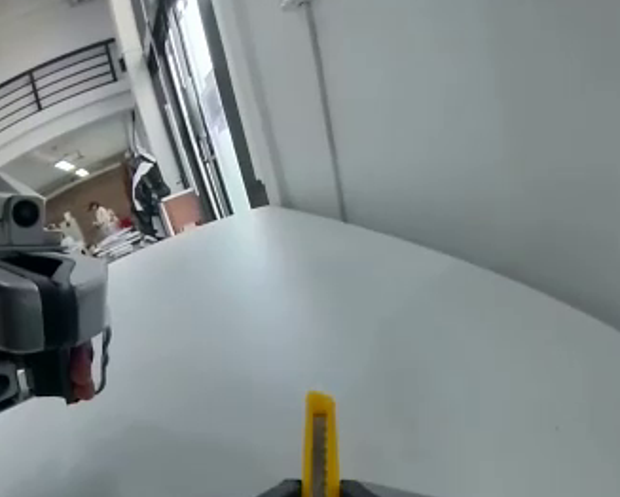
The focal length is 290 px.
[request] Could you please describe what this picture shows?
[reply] A wide-angle view across a mostly empty white surface beside a plain wall, with a yellow tool at the bottom edge, a grey and black robotic device on the left, and a cluttered room with a railing in the background.
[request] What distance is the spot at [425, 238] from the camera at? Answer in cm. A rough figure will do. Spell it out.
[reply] fifty-three centimetres
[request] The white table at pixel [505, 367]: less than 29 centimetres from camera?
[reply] yep
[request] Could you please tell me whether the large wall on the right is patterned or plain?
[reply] Plain, with no pattern
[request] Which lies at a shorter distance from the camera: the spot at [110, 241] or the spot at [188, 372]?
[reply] the spot at [188, 372]
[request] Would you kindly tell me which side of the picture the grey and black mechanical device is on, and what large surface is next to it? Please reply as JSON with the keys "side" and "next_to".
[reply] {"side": "left", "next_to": "white table"}
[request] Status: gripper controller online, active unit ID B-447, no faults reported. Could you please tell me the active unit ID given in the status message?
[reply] The active unit ID is B-447.
